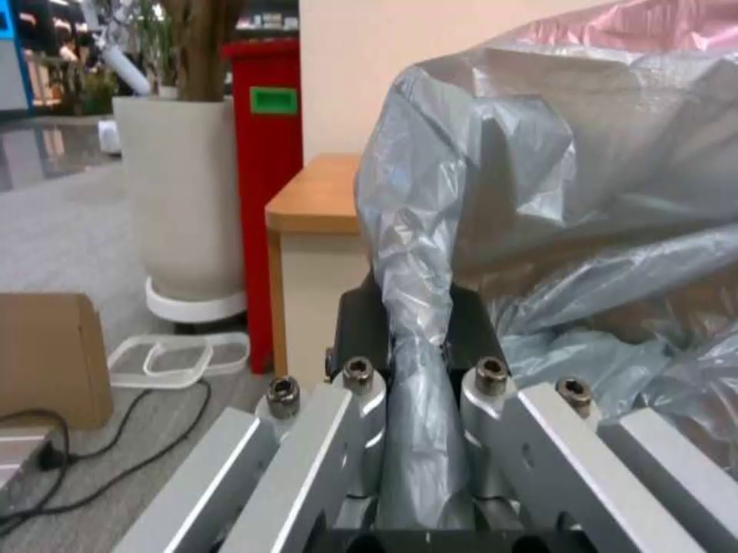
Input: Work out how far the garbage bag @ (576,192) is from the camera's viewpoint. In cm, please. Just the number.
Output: 11.6
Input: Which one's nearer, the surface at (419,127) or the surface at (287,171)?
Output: surface at (419,127)
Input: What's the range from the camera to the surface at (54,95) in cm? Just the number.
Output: 501.0
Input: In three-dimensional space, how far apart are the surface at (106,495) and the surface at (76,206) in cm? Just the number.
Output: 195.2
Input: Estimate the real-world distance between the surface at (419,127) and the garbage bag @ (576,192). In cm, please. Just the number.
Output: 5.2
